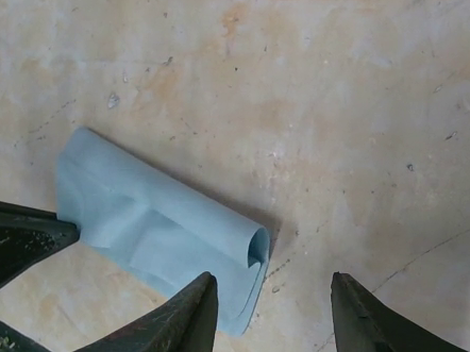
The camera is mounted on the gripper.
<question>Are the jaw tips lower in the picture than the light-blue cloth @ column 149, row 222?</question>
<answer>yes</answer>
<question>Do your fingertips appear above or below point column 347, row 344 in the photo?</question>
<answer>above</answer>
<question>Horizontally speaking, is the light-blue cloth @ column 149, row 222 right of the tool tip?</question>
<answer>no</answer>
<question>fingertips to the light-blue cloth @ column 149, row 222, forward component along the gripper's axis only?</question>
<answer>6 centimetres</answer>
